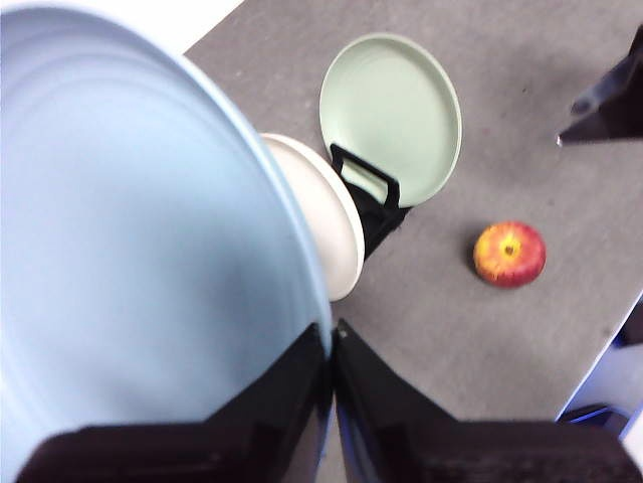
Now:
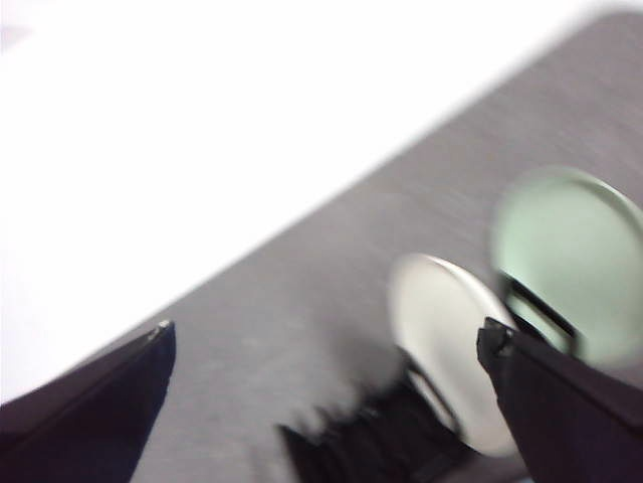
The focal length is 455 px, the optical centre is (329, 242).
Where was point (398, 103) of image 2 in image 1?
out of view
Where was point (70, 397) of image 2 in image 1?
on the gripper
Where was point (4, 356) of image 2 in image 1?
out of view
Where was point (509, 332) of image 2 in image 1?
on the gripper
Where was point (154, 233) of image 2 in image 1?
out of view
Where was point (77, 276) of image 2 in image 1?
out of view
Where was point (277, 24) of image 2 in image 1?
out of view
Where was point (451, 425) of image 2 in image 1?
hidden
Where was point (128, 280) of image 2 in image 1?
out of view
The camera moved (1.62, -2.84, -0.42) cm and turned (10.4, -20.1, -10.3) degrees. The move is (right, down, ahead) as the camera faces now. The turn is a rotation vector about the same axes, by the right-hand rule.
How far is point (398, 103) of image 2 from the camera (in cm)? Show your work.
In image 1: out of view, so can't triangulate
Estimated depth ≈ 85.6 cm
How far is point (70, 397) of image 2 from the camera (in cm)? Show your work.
In image 1: it moves with the camera, so can't triangulate
Estimated depth ≈ 8.7 cm
